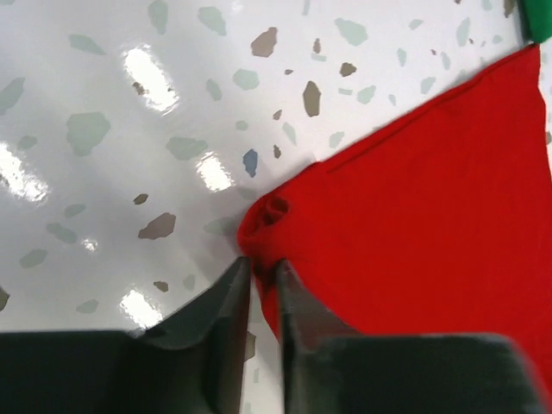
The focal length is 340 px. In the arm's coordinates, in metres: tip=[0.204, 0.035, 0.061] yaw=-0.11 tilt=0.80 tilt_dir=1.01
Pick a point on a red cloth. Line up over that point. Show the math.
Red cloth: at (417, 232)
Where the gripper would land: (228, 239)
Gap right in the image: about 0.148 m
Gap up in the image: about -0.008 m (as if seen from straight overhead; perspective puts the point's pixel above the landing spot)
Image right, in the arm's axes = (cos(yaw), sin(yaw)) = (cos(-0.11), sin(-0.11)) = (0.994, -0.110)
Image up, in the arm's axes = (-sin(yaw), cos(yaw)) = (0.110, 0.994)
Move = gap right * image right + gap up * image up = 0.148 * (0.994, -0.110) + (-0.008) * (0.110, 0.994) = (0.146, -0.024) m
Goal = tip + move = (0.204, 0.035) + (0.146, -0.024) = (0.350, 0.011) m
Length of the move = sqrt(0.146^2 + (-0.024)^2) = 0.148 m
Lined up before moving (within 0.02 m)? 0.148 >= 0.02, so no
